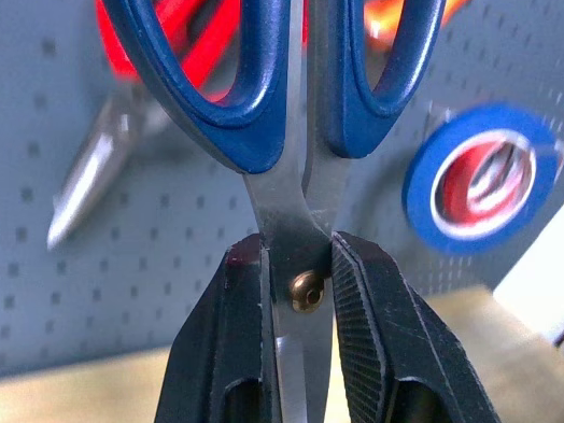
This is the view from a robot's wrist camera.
the surface at 117,322 distance from the surface at 323,180: 26.9 cm
the surface at 155,46 distance from viewpoint: 6.0 cm
distance from the surface at 533,342 to the surface at 155,46: 62.1 cm
which farther the surface at 323,180 vs the surface at 537,54: the surface at 537,54
distance between the surface at 537,54 and the surface at 15,364: 48.9 cm
far object the surface at 533,342 vs the surface at 15,364: the surface at 533,342
camera range to the surface at 117,322: 31.0 cm
